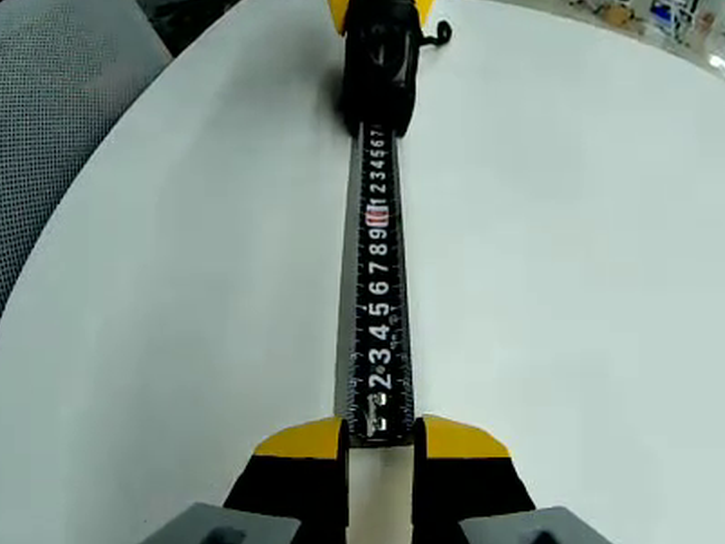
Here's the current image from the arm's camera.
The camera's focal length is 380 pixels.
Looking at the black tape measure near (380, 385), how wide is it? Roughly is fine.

About 2 centimeters across.

